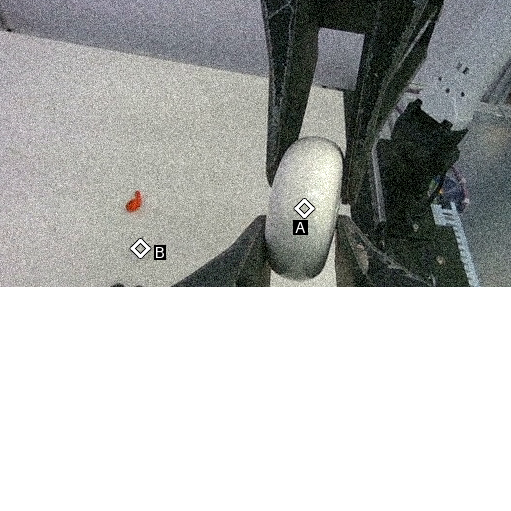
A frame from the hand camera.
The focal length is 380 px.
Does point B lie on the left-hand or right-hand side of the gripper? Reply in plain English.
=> Relative to my fingers, point B is on my left.
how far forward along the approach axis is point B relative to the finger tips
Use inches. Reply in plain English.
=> In the pointing direction, the distance still to close between the jaws and point B is 5.1 inches.
